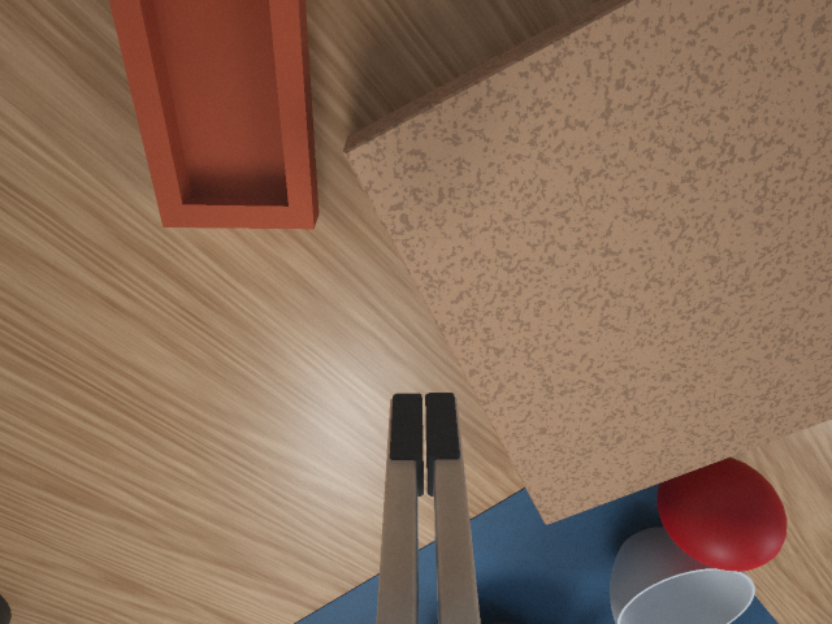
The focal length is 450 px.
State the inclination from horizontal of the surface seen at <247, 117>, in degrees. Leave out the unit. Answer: 0
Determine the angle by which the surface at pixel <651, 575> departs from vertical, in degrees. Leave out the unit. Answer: 5
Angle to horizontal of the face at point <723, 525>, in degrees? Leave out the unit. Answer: 49
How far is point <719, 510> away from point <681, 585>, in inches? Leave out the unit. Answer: 5.0
